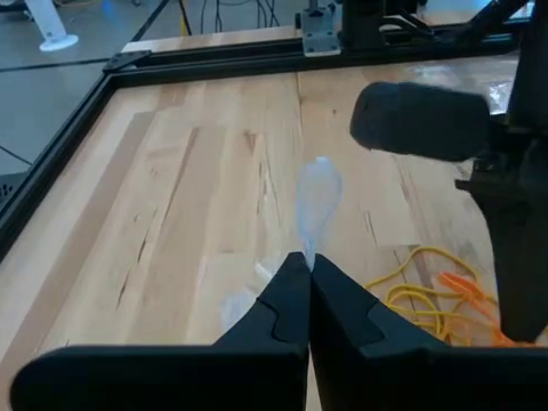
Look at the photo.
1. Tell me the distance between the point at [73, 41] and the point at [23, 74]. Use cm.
around 54.0 cm
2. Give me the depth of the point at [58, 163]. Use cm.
around 41.5 cm
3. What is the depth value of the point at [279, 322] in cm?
around 6.5 cm
